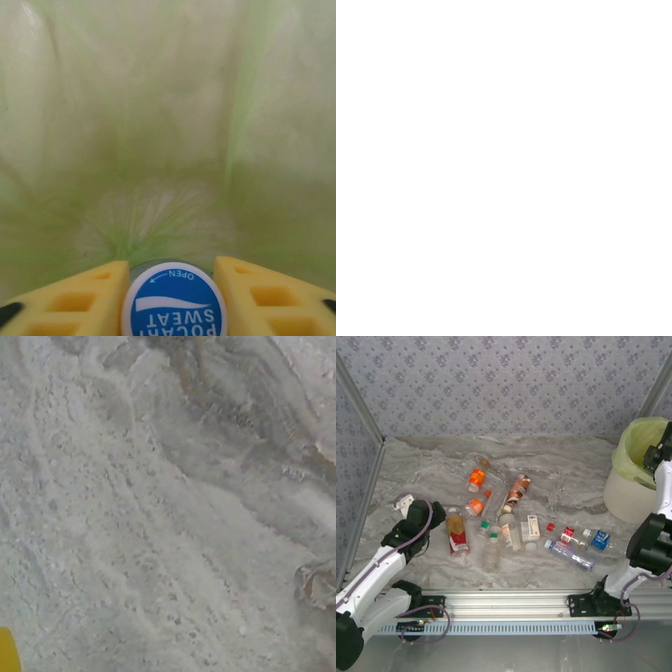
* **pixel x=86, y=436 distance from viewpoint:** 9.0 inches
* **pixel x=225, y=442 observed depth:** 9.2 inches
* **depth at pixel x=37, y=402:** 9.1 inches
* **distance camera to pixel x=58, y=542:** 8.4 inches
* **pixel x=95, y=618 depth estimate:** 8.2 inches
